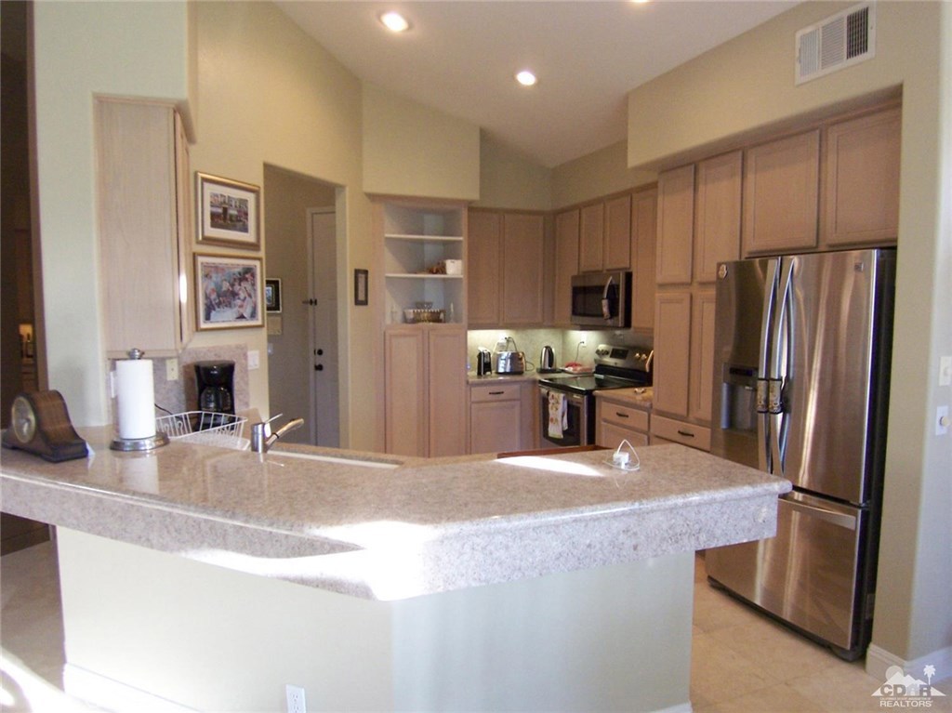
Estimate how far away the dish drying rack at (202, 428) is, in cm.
270.6
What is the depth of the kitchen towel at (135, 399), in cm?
231.6
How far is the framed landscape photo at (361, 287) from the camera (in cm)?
482.8
